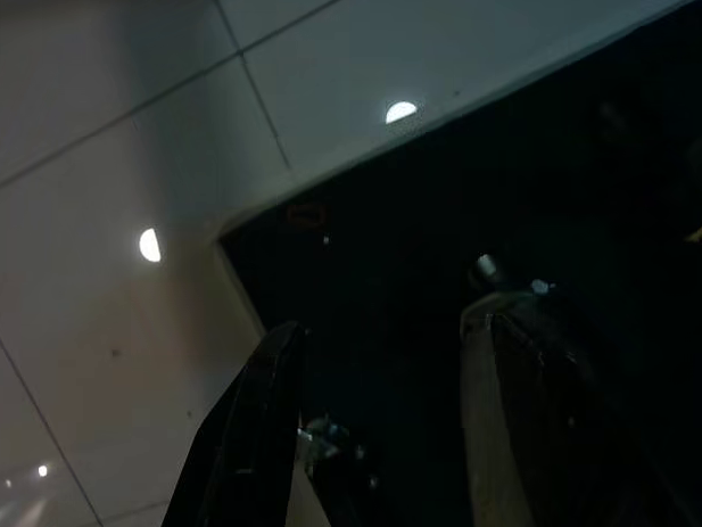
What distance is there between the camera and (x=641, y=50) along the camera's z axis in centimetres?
49.9

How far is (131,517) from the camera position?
0.791 m

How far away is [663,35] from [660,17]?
0.065 ft

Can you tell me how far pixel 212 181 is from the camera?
641 millimetres

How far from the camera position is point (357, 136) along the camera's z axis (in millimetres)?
589

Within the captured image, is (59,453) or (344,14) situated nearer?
(344,14)

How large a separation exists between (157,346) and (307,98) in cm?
42.6

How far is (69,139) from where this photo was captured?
67.8 cm

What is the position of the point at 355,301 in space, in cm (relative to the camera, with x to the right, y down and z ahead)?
(0.7, 4.9, 60.0)

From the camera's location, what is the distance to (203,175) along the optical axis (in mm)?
644

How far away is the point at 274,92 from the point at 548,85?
0.337 metres

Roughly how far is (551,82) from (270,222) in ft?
1.251

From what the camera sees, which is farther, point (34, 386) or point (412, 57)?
point (34, 386)

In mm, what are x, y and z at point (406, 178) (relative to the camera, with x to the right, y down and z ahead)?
(70, -105, 573)

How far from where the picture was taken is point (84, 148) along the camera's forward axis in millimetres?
676

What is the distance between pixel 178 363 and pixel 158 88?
15.63 inches

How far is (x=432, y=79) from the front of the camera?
558 mm

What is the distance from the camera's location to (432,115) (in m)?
0.561

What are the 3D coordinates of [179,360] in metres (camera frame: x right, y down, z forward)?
(-0.257, 0.146, 0.699)

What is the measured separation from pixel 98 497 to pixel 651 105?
3.271ft
